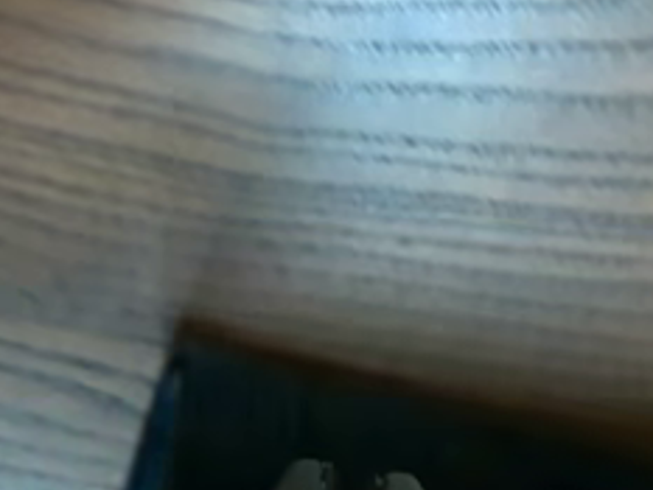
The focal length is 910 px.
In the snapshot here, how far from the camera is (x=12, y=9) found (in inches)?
6.80

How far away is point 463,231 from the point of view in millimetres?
198

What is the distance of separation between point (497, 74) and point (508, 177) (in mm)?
23

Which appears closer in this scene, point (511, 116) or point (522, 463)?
point (511, 116)

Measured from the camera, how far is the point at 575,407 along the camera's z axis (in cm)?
21.4

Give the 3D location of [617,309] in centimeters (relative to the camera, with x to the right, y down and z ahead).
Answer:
(6.7, 1.5, 20.9)

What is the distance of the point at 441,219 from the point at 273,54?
1.99 inches

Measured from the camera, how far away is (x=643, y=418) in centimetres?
21.8

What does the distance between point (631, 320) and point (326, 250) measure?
0.07 metres

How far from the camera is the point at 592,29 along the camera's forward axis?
19.0 cm

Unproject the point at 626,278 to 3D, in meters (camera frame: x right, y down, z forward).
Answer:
(0.069, 0.008, 0.207)

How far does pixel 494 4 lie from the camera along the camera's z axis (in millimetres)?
186

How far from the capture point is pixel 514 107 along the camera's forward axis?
192 millimetres

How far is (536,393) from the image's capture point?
0.695 feet

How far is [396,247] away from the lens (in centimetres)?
19.7

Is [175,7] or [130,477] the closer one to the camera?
[175,7]

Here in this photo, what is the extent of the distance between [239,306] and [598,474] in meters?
0.10

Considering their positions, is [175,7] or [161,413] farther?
[161,413]

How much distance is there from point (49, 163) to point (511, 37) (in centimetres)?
9.8

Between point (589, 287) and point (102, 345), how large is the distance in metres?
0.11

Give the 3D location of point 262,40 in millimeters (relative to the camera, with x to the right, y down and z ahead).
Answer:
(-13, -41, 181)
